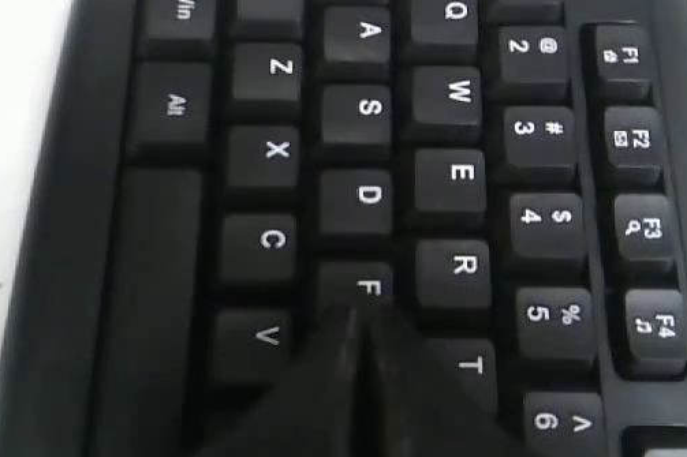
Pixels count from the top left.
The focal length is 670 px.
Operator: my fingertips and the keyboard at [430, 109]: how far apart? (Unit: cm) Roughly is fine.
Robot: 6 cm.
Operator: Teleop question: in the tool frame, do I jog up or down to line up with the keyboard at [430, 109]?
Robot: Up.
